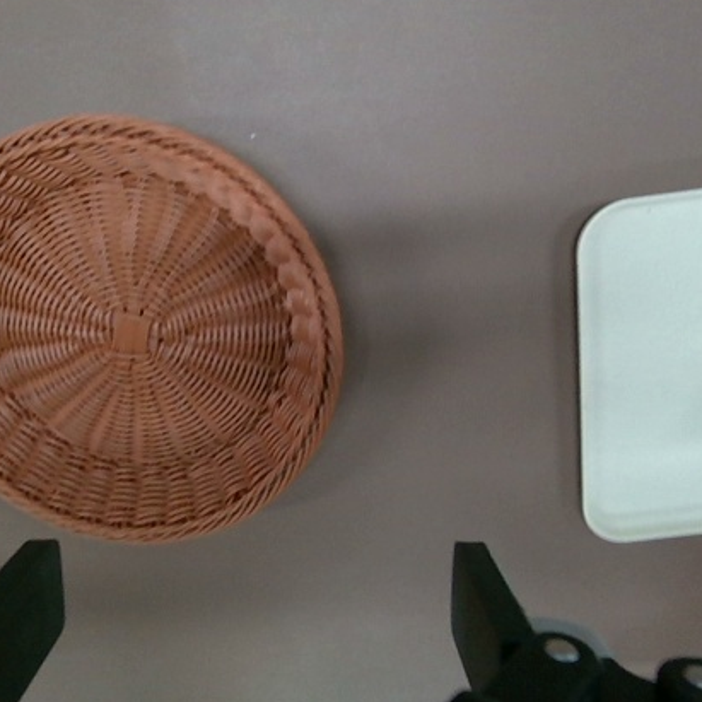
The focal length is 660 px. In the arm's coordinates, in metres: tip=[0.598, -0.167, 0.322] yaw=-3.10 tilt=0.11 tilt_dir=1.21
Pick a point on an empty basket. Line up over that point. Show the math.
Empty basket: at (120, 330)
Spot straight below the gripper: (308, 308)
Offset right in the image: about -0.136 m
Offset up in the image: about -0.025 m
Image right, in the arm's axes = (cos(yaw), sin(yaw)) = (cos(-3.10), sin(-3.10)) = (-0.999, -0.042)
Image up, in the arm's axes = (-sin(yaw), cos(yaw)) = (0.042, -0.999)
Move = offset right * image right + offset up * image up = -0.136 * (-0.999, -0.042) + (-0.025) * (0.042, -0.999) = (0.135, 0.031) m
New position = tip + move = (0.598, -0.167) + (0.135, 0.031) = (0.733, -0.136) m
Length of the move = sqrt(0.135^2 + 0.031^2) = 0.139 m
Lined up before moving (within 0.02 m)? 0.139 >= 0.02, so no
